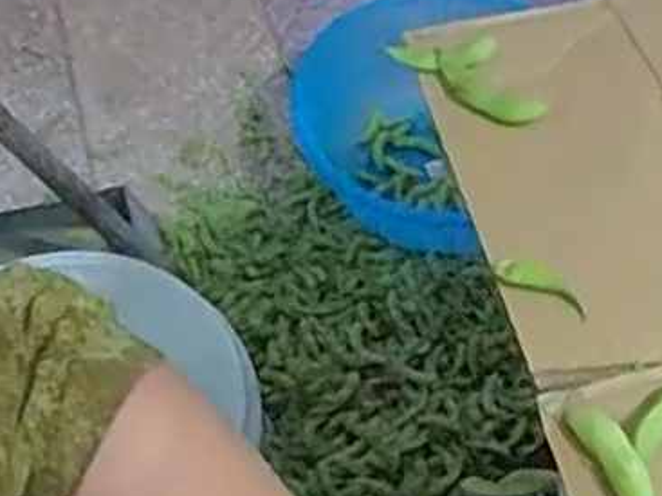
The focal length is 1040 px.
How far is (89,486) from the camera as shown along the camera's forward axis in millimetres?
327

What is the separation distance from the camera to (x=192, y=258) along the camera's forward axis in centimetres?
138.8

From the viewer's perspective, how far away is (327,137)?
1.42 metres

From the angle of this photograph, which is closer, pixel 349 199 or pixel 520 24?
pixel 520 24

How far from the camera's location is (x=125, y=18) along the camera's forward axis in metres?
1.74

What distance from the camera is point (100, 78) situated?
166.6 cm

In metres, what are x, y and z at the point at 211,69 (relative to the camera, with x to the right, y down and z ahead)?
(-0.182, -0.278, 1.662)

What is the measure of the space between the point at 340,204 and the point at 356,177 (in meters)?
0.05

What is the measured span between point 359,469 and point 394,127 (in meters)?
0.57

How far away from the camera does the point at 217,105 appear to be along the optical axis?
159.4 cm

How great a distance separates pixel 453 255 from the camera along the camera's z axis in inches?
52.36

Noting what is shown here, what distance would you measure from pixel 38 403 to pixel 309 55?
114.0 centimetres

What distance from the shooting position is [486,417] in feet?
3.81

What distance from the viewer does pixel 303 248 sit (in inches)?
53.81

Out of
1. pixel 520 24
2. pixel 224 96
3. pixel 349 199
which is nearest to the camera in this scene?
pixel 520 24

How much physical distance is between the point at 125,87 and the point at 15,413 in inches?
54.48

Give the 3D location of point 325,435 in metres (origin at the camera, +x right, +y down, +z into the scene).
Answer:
(-0.005, 0.203, 1.126)

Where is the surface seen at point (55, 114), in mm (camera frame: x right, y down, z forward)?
(-407, -198, 1620)

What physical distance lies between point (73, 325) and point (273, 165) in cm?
118.3

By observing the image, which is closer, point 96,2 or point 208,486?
point 208,486

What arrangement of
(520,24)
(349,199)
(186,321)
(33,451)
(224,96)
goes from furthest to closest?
1. (224,96)
2. (349,199)
3. (186,321)
4. (520,24)
5. (33,451)

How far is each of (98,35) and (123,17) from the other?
5.4 cm
